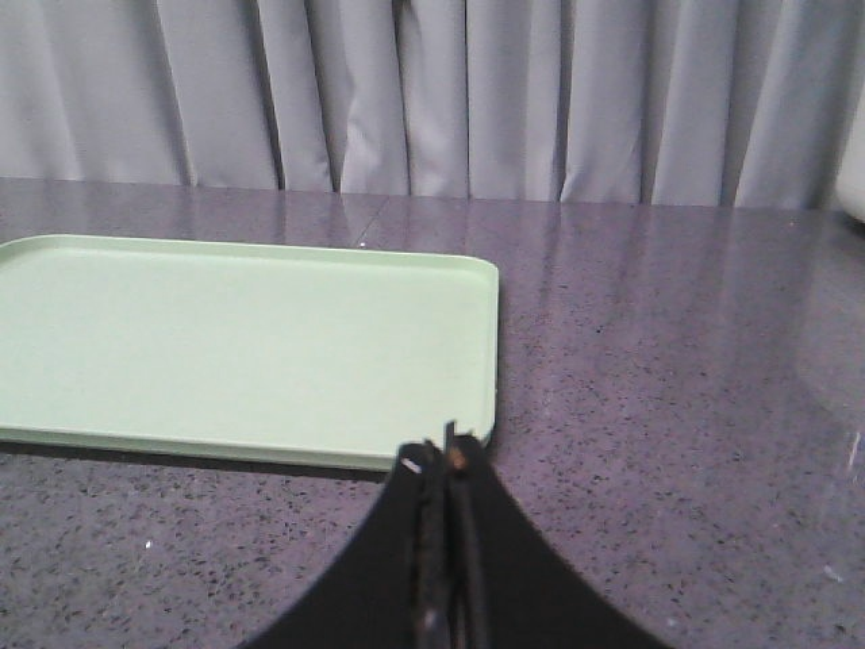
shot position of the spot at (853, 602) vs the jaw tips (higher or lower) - lower
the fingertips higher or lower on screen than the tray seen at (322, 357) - lower
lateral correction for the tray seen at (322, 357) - left
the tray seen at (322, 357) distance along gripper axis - 24 cm
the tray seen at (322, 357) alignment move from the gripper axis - left by 6 cm; down by 9 cm
